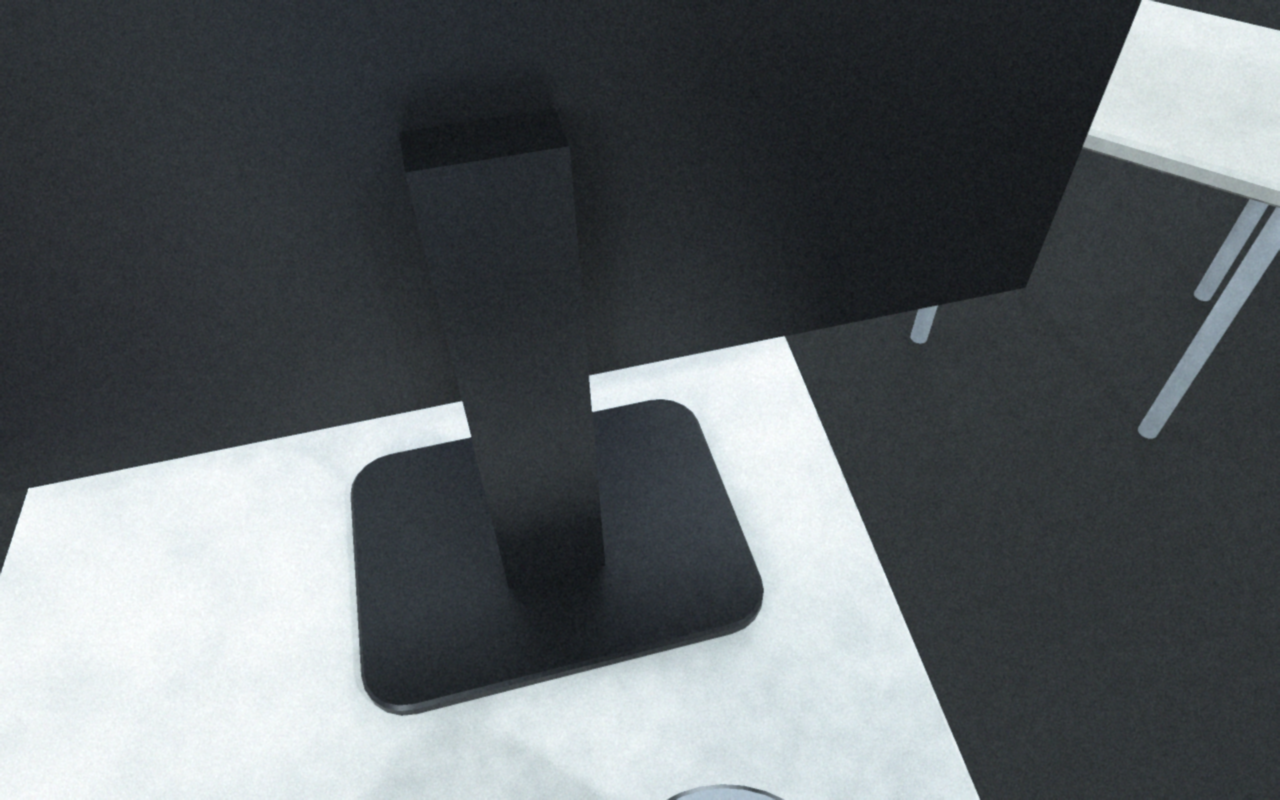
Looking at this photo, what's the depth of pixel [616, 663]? 47.4cm or so.
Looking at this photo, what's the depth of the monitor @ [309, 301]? 35.3cm or so.
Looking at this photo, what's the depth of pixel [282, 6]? 27.2cm or so.
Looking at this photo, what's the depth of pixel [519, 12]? 29.2cm or so.
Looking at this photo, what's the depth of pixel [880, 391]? 147.1cm or so.
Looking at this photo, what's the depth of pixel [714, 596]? 49.0cm or so.
